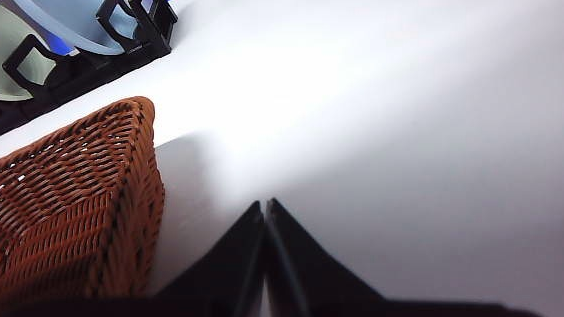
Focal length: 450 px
Sideways, where's the basket at [48, 207] compared to the fingertips?
=> Close to 178mm left.
100mm forward along the gripper axis — would that still leave it short of the basket at [48, 207]? Return a boolean.
=> True
